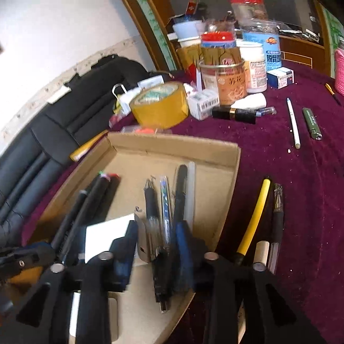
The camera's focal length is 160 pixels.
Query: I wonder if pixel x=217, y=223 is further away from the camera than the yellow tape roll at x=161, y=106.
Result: nope
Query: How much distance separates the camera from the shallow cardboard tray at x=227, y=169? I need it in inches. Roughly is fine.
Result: 7 in or so.
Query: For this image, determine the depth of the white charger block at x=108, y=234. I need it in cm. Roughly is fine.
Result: Approximately 13 cm.
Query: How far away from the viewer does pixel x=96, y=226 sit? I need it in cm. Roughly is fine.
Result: About 14 cm from the camera.
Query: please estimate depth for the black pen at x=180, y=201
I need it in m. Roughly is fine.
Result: Looks like 0.16 m.
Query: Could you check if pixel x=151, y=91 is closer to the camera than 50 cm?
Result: yep
